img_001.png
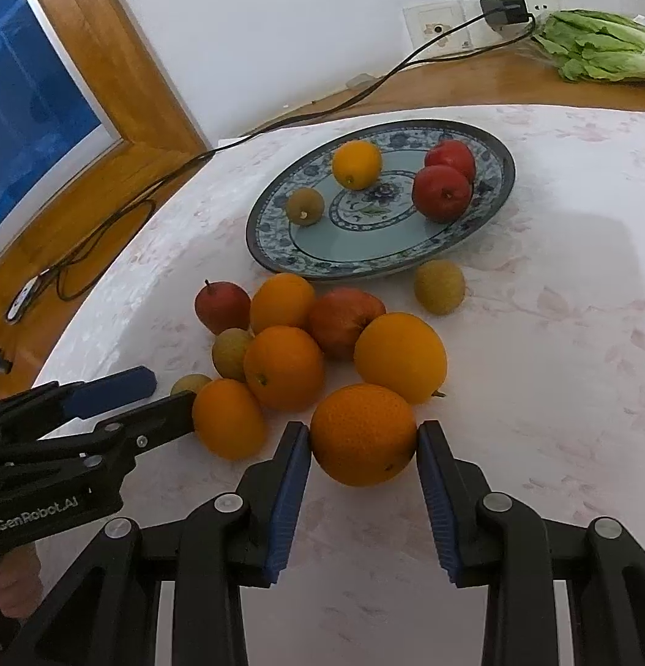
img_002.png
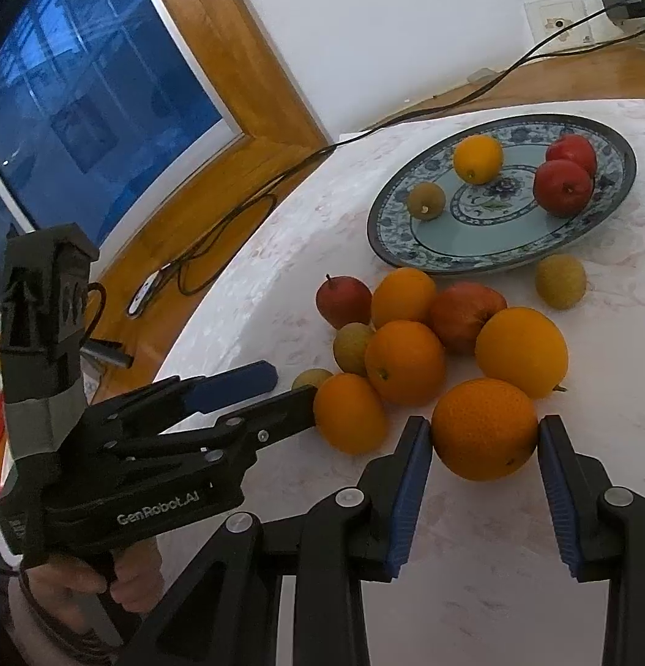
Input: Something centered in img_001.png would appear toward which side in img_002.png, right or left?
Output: right
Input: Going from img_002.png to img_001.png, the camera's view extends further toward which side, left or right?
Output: right
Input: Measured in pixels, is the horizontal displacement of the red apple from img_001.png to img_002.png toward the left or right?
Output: right
